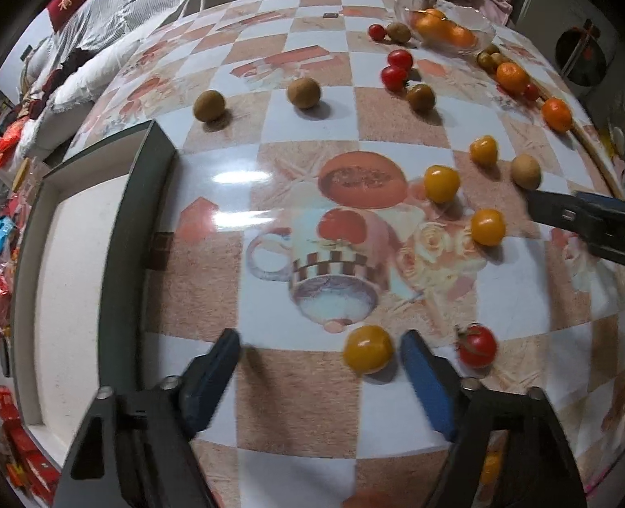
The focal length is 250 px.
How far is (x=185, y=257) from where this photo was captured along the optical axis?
0.14m

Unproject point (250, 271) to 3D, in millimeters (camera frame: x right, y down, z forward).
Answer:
(-34, 9, 134)

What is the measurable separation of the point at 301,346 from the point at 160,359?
90mm

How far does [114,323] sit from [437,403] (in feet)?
0.52

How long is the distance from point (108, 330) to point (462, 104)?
29.9 cm

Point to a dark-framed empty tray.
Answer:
(141, 215)

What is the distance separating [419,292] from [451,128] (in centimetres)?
12.9

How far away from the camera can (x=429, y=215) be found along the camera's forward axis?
5.28 inches

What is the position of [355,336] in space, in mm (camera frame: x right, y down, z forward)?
(19, 37, 107)

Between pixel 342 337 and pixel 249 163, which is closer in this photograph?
pixel 342 337

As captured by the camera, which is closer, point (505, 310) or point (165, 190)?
point (505, 310)

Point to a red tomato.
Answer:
(478, 346)

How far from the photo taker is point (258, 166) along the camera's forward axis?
0.503 ft

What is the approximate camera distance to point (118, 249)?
0.11m

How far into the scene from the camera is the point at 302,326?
124 millimetres

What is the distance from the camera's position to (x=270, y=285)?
0.431ft

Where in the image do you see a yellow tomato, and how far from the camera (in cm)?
[368, 348], 10.1 cm

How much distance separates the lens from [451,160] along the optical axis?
0.14 m

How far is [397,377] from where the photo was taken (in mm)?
112

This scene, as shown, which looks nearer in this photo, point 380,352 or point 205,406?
point 205,406

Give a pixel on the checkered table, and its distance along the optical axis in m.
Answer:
(300, 121), 0.162 m
